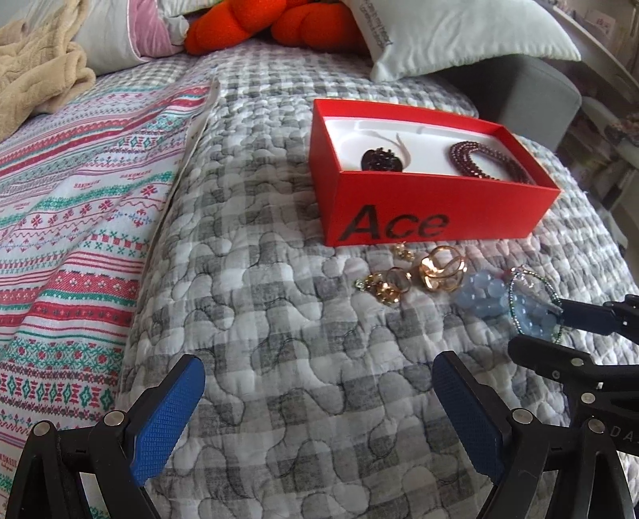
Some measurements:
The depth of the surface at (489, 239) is 205 mm.
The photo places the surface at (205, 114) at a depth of 296 mm.
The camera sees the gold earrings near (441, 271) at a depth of 175 mm.
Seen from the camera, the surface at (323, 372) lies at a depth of 135 mm.
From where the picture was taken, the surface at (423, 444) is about 115 mm away.
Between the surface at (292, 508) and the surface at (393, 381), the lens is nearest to the surface at (292, 508).
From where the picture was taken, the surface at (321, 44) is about 489 mm away.
